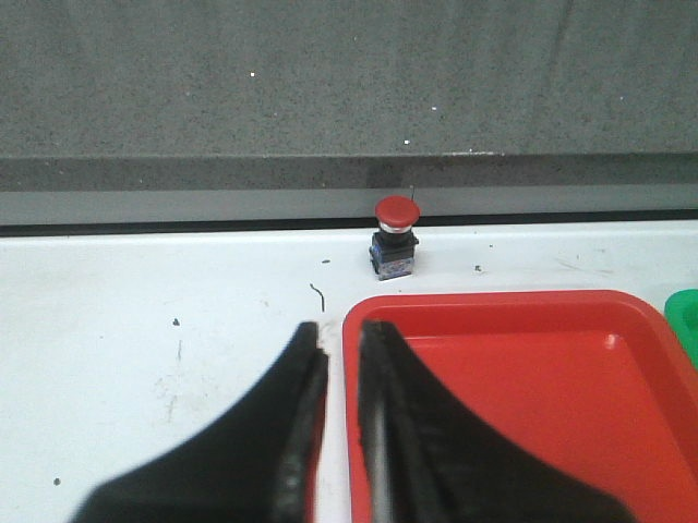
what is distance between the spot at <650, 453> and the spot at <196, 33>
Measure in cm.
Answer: 62.3 cm.
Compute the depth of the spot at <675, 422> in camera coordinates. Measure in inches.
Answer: 15.4 in.
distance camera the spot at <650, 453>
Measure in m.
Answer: 0.381 m.
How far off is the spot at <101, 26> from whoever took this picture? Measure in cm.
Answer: 65.6 cm.
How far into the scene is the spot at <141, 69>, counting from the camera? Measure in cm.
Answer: 58.3 cm.
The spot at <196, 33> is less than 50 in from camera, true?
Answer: Yes.
